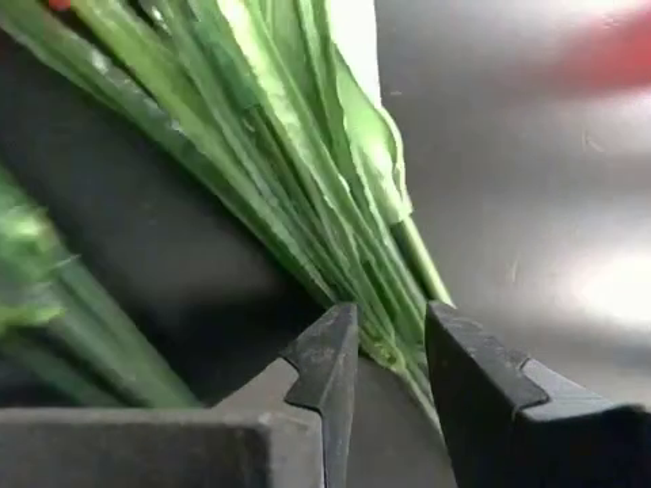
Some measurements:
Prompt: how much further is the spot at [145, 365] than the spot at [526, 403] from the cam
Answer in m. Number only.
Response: 0.045

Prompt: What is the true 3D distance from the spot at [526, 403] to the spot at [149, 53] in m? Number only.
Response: 0.098

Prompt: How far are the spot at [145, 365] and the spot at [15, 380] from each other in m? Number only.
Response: 0.025

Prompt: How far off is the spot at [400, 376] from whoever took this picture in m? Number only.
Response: 0.128

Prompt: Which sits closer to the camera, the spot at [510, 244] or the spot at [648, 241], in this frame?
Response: spot at [510, 244]

